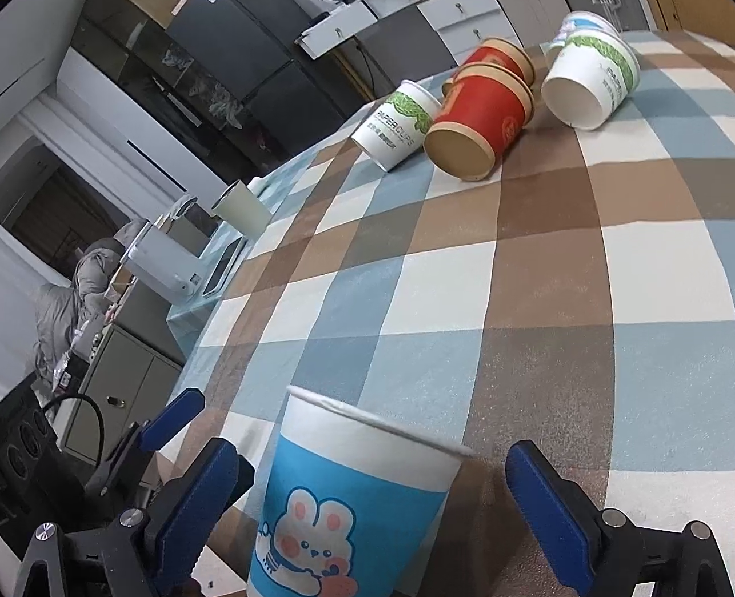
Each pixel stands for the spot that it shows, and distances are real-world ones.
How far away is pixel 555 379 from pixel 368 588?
10.9 cm

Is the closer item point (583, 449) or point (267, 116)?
point (583, 449)

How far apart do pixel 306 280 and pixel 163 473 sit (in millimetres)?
234

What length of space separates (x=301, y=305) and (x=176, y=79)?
3160 mm

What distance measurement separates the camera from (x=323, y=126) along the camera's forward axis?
2.105 meters

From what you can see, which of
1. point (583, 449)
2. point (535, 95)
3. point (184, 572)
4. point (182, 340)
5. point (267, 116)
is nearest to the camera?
point (184, 572)

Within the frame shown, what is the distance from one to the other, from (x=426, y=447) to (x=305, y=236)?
1.003ft

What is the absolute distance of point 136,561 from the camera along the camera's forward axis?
4.4 centimetres

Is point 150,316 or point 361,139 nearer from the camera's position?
point 361,139

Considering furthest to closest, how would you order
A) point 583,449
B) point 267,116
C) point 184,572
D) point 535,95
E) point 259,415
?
1. point 267,116
2. point 535,95
3. point 259,415
4. point 583,449
5. point 184,572

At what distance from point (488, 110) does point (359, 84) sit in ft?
7.544

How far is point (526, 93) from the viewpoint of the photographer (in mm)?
225

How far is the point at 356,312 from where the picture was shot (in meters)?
0.234

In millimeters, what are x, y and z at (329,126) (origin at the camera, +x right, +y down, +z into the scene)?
(-244, -1132, 2087)

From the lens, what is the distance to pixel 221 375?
0.971ft

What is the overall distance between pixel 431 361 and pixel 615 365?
3.57 inches

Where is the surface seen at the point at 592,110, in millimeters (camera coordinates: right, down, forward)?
(165, -149, 196)

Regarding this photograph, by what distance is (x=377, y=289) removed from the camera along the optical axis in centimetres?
23.6

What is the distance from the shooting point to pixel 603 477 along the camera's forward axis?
93 millimetres

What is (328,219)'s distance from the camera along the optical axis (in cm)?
36.0

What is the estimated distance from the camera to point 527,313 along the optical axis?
0.157 meters

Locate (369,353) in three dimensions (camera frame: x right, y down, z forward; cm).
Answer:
(0.1, 3.2, 20.3)

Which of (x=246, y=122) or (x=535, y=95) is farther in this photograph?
(x=246, y=122)
